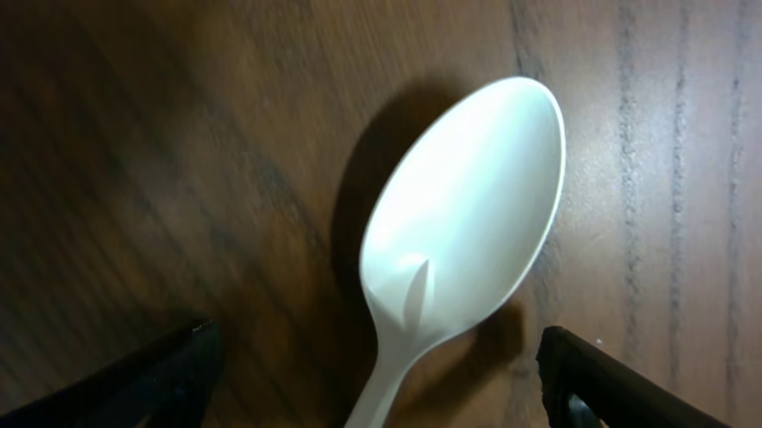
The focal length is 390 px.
aligned with the spoon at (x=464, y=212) within 0.03 meters? Return a boolean.
false
What is the forward (approach-axis) distance from the jaw tips to the spoon (m)? Just the number.
0.007
